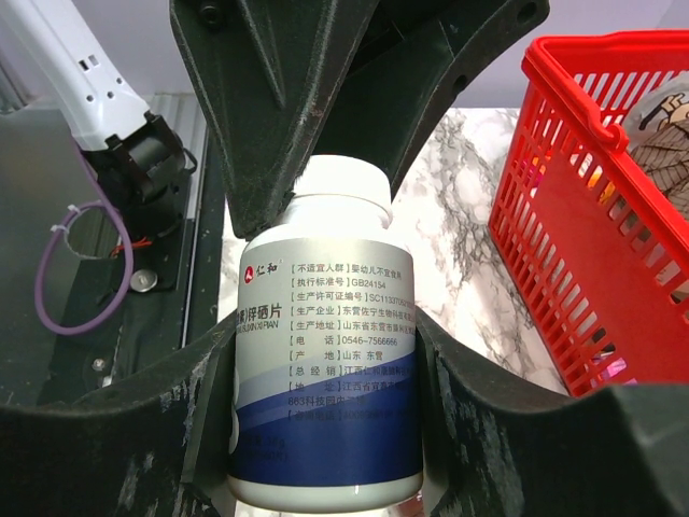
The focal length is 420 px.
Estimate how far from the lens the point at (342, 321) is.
9.7 cm.
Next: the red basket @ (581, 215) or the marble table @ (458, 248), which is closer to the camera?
The red basket.
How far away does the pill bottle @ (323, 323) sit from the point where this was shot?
9.7 cm.
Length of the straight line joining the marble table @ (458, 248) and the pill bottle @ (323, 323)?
47.8 cm.
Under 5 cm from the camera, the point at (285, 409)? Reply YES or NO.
NO.
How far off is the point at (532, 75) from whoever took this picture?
38.6 cm.
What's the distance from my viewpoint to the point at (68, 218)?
52.4 cm.
